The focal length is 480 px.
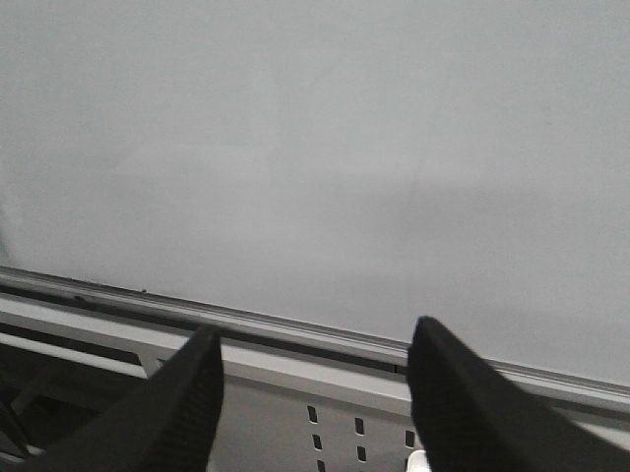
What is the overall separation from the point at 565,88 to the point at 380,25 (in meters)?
0.079

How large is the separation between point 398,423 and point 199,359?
321mm

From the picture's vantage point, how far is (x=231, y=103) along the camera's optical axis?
0.813ft

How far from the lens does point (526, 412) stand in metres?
0.074

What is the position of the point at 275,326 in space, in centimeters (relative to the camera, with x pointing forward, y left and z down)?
(33.8, 3.1, 7.1)

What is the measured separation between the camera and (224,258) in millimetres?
319

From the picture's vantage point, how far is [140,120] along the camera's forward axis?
0.274 meters

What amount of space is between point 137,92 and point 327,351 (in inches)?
8.17

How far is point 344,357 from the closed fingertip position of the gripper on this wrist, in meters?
0.234

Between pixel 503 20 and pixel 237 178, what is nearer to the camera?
pixel 503 20

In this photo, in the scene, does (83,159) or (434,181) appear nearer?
(434,181)

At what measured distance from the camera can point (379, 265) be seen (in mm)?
282

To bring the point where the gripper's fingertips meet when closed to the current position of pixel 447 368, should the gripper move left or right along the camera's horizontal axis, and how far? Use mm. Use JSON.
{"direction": "right", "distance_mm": 23}

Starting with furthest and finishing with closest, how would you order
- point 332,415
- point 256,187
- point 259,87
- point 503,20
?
point 332,415
point 256,187
point 259,87
point 503,20

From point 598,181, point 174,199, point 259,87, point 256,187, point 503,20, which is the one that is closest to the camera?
point 503,20

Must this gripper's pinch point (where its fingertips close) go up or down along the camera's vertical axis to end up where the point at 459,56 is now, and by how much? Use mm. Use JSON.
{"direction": "up", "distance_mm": 102}

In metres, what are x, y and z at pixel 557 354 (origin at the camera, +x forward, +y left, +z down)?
(0.279, -0.137, 0.074)

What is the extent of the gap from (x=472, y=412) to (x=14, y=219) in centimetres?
38.6

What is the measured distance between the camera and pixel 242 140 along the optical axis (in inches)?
10.21

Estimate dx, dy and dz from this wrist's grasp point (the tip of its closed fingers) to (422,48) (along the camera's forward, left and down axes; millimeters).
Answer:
(86, -43, -106)

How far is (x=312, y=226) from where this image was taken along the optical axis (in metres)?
0.280

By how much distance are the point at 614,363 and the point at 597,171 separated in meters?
0.124

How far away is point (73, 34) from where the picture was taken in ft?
0.833

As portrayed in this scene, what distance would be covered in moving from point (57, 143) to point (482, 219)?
25.8 centimetres

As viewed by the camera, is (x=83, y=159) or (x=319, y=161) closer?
(x=319, y=161)

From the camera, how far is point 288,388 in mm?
393

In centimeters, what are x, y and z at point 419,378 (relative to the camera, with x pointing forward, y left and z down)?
(10.7, -2.2, 3.4)
